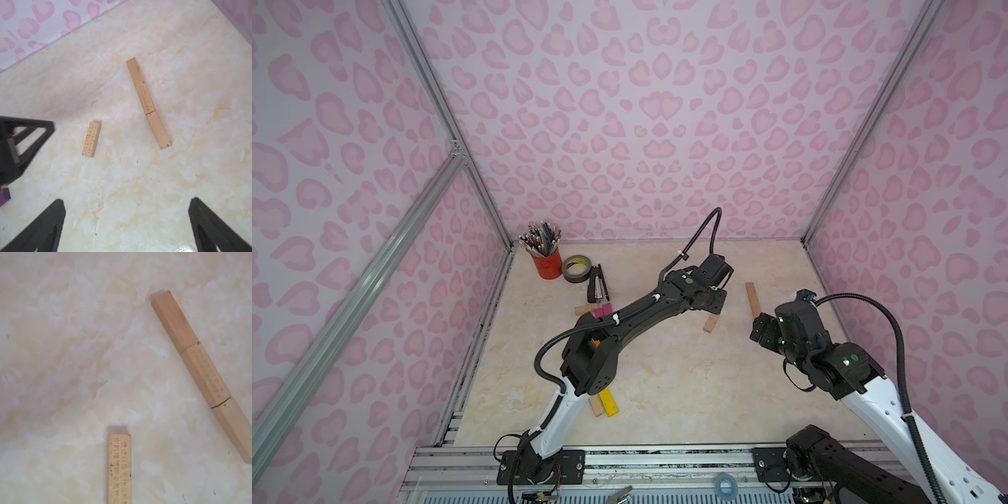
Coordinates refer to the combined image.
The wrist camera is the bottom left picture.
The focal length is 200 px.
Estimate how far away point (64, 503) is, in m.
0.214
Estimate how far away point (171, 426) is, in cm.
24.4
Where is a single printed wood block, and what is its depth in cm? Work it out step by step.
Pixel: (119, 472)
Opposite edges: (107, 470), (131, 470)
Apparent size = 131 - 107 = 24 px
True size: about 2.6 cm
Distance from the camera = focal length * true size / apparent size = 200 * 2.6 / 24 = 21.7 cm
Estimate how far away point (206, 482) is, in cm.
23.8
